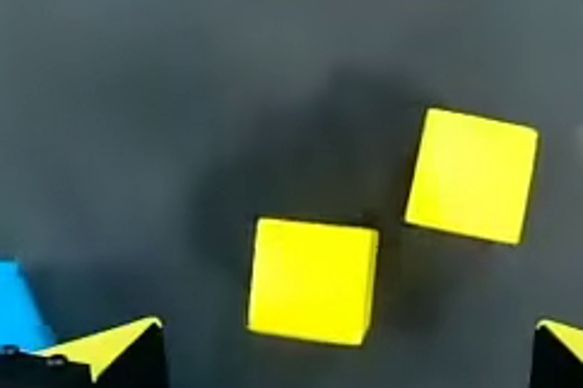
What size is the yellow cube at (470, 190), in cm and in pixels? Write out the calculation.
Actual span ≈ 3.0 cm
Endpoints: (462, 232), (484, 119)
Span in pixels = sqrt((484 - 462)^2 + (232 - 119)^2) = 115 px
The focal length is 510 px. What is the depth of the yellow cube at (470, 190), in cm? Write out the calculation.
Distance from the camera = focal length * actual span / span in pixels = 510 * 3.0 / 115 = 13.3 cm
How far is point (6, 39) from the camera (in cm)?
18.9
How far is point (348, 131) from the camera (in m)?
0.16
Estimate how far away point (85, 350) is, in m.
0.08
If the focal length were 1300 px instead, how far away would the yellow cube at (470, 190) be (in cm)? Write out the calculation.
Distance from the camera = focal length * actual span / span in pixels = 1300 * 3.0 / 115 = 33.9 cm
